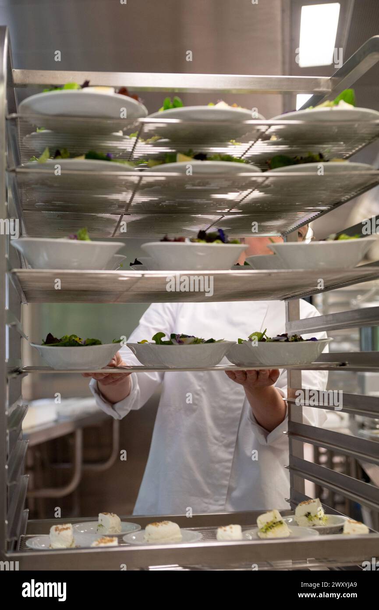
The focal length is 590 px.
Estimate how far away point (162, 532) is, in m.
0.962
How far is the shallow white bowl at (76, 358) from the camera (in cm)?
101.0
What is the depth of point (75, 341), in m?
1.044
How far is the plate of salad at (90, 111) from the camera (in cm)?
91.4
